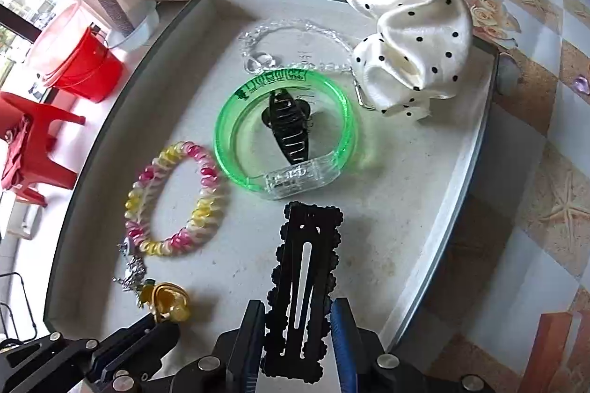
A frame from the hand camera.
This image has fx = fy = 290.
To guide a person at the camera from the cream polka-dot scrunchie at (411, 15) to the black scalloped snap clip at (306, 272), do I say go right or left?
Left.

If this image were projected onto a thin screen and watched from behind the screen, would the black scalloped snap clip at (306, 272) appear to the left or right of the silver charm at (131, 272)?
Left.

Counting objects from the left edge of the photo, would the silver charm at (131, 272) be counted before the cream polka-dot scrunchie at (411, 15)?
Yes.

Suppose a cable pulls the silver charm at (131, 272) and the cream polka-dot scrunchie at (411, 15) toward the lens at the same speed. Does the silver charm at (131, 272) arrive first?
No.

